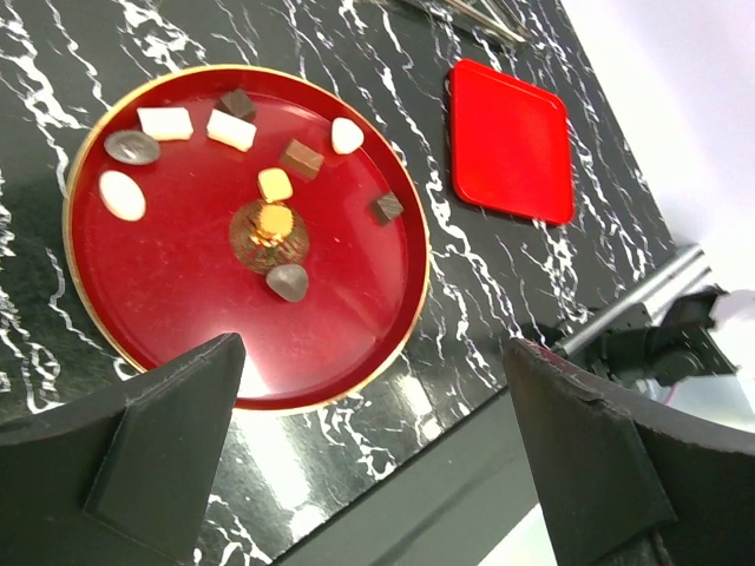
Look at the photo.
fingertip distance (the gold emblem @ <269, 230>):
26 cm
